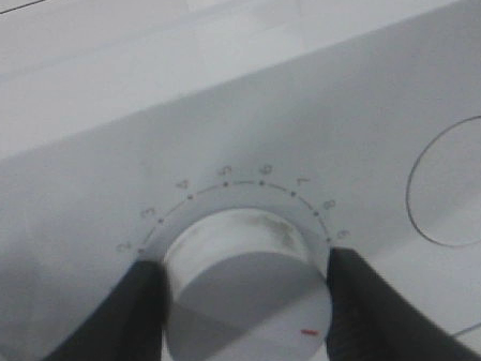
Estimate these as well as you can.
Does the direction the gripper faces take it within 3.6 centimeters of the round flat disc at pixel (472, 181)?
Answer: no
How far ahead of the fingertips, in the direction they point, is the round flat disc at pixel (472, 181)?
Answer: ~2.0 centimeters
